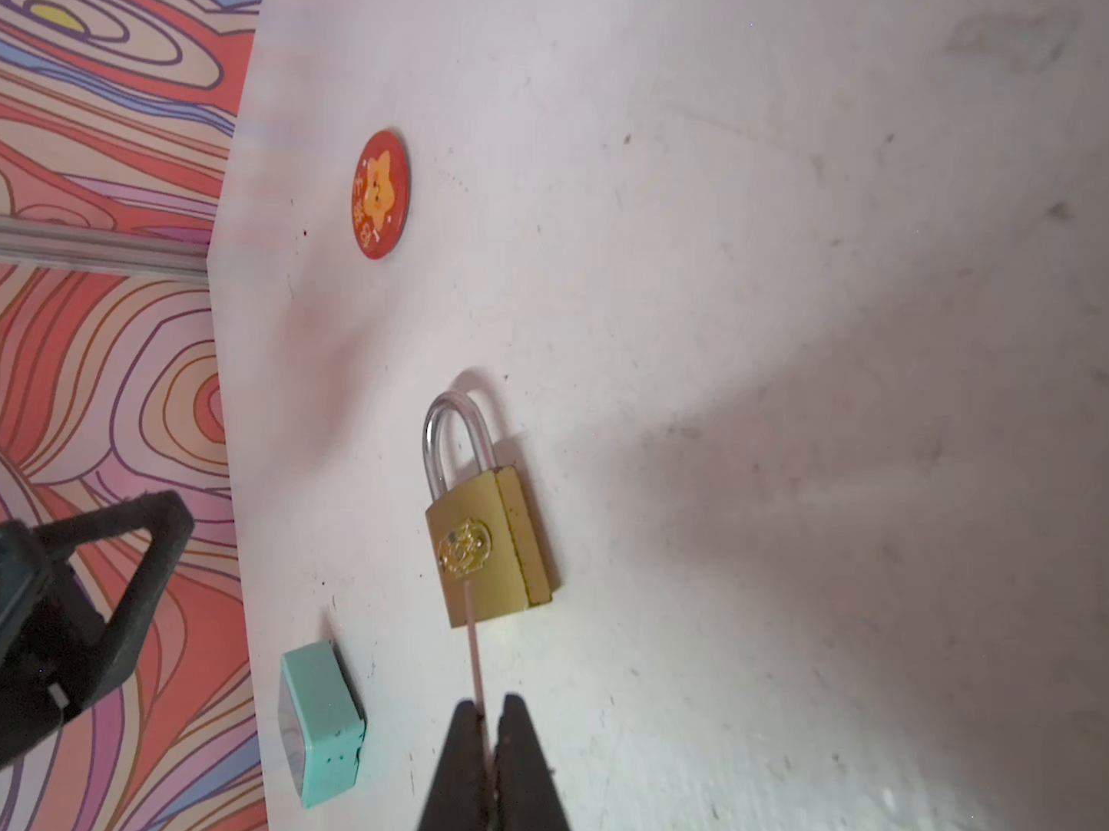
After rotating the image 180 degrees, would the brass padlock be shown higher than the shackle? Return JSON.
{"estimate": "yes"}

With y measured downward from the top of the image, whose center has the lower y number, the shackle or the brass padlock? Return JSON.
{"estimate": "the shackle"}

